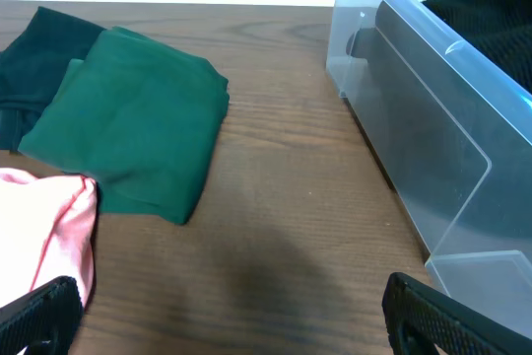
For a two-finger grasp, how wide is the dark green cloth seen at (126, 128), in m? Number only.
0.124
